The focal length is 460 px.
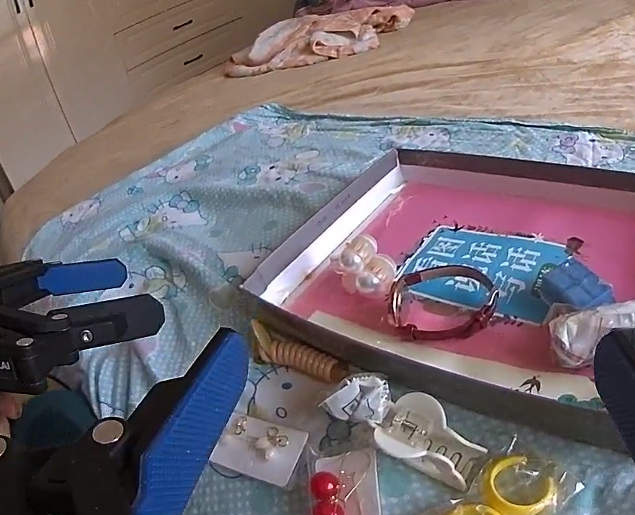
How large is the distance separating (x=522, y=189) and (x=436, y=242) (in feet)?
0.318

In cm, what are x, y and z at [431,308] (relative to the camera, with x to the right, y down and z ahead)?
(8.0, 3.7, 31.9)

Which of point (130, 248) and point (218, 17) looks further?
point (218, 17)

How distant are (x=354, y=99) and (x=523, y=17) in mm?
613

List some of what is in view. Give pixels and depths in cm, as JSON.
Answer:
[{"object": "tray", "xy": [424, 373], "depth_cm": 24.5}]

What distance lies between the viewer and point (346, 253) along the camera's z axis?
1.098 ft

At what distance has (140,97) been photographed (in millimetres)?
2165

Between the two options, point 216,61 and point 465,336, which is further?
point 216,61

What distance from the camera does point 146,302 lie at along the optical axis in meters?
0.195

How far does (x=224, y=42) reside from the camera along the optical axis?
2.393 meters

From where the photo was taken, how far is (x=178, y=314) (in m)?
0.411

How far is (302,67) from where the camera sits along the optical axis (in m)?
1.065

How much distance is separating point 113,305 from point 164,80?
2.360 metres

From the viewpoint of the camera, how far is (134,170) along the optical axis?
79.1 cm

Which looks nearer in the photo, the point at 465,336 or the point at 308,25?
the point at 465,336

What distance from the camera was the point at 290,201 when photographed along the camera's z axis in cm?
49.8

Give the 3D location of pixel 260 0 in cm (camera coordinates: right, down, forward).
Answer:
(-41.0, -150.6, 245.1)

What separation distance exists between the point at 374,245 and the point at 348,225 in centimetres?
8.5
